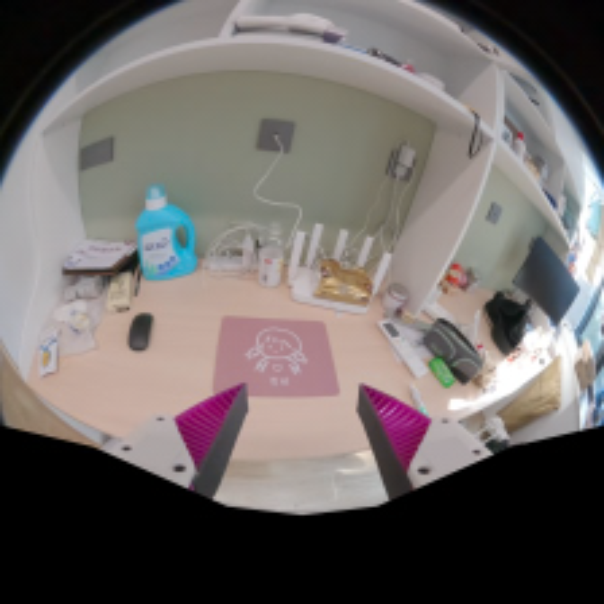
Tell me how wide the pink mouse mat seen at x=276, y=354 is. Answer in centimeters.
The real-world width of the pink mouse mat seen at x=276, y=354 is close to 26.1 centimeters.
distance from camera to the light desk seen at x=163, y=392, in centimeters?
The estimated depth of the light desk seen at x=163, y=392 from the camera is 38.3 centimeters.
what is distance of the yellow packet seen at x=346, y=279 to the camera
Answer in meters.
The camera sees the yellow packet seen at x=346, y=279 at a depth of 0.622 meters.
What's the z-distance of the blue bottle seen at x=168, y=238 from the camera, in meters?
In camera coordinates, the blue bottle seen at x=168, y=238 has a depth of 0.542 meters.
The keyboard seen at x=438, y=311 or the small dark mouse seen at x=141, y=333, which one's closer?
From the camera's viewpoint, the closer of the small dark mouse seen at x=141, y=333 and the keyboard seen at x=438, y=311 is the small dark mouse.
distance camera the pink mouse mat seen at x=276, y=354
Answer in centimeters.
Along the camera's viewing axis, the pink mouse mat seen at x=276, y=354 is 51.3 centimeters out.
